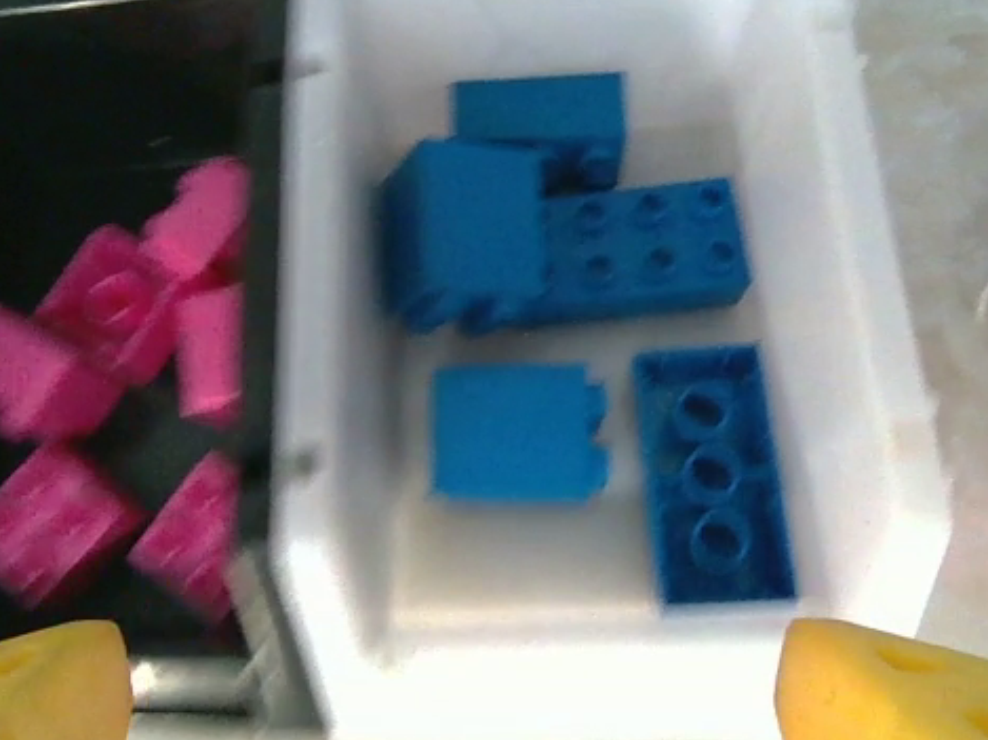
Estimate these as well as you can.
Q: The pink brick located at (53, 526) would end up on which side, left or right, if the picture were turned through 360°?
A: left
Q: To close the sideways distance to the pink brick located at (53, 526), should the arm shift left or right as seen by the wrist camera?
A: left
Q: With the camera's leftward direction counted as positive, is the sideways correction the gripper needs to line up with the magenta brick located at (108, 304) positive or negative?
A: positive
